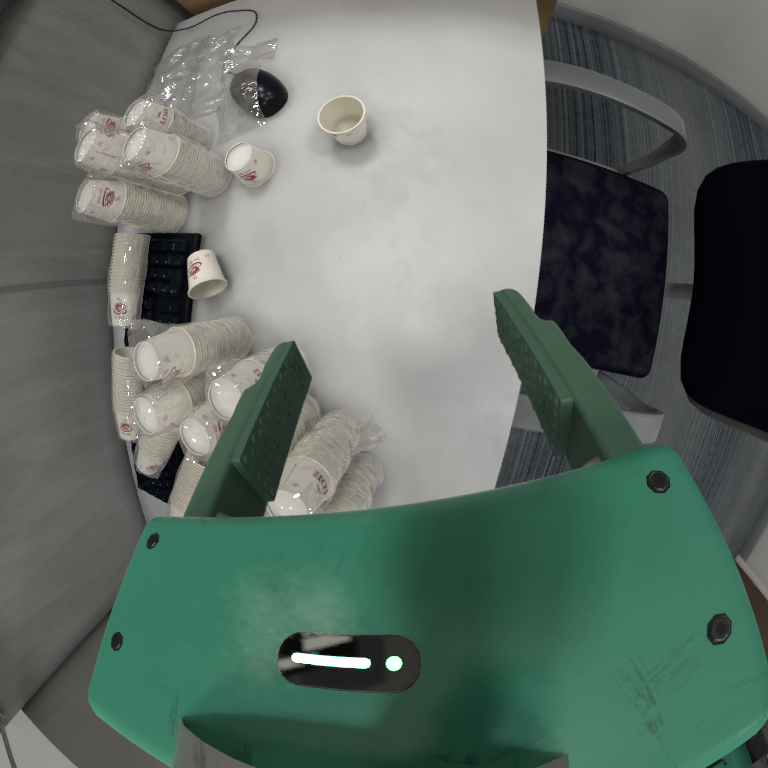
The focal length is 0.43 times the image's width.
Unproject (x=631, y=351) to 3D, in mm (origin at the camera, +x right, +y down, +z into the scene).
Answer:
(515, -68, 558)

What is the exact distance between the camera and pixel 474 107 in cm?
27.9

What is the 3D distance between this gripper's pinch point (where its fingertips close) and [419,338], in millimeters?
218

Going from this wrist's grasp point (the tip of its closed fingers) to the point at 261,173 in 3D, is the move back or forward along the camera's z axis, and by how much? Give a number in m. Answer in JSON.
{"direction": "forward", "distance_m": 0.174}

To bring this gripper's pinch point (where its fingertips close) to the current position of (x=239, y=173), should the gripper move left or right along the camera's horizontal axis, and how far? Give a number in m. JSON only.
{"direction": "left", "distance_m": 0.169}

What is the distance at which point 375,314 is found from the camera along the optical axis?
0.359 meters

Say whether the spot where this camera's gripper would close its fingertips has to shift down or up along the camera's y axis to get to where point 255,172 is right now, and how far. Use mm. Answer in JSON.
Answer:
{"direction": "up", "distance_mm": 222}

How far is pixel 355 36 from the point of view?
0.867 ft

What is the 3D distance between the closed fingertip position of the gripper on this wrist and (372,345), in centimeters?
22.6

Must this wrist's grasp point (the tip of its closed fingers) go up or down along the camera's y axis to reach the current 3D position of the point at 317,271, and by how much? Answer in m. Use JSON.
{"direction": "up", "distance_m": 0.105}

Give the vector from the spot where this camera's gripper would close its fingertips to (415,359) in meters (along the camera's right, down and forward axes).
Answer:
(0.029, -0.005, 0.221)

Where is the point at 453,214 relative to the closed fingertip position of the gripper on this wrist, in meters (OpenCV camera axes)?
(0.069, -0.159, 0.174)

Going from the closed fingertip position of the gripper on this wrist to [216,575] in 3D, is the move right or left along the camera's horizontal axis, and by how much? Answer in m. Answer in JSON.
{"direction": "left", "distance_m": 0.034}

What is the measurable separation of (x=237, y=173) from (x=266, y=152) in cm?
5.0

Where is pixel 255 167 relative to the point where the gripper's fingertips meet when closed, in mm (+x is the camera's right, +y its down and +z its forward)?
(-151, -224, 159)

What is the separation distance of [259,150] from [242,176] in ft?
0.121

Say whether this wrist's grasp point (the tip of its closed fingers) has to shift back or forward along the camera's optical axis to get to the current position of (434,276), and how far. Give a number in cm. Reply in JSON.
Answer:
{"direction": "forward", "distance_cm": 19.5}

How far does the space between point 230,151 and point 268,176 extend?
59 millimetres

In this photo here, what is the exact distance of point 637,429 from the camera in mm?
416

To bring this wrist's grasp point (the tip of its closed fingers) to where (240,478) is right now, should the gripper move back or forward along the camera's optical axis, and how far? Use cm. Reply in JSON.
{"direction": "back", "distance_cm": 5.3}
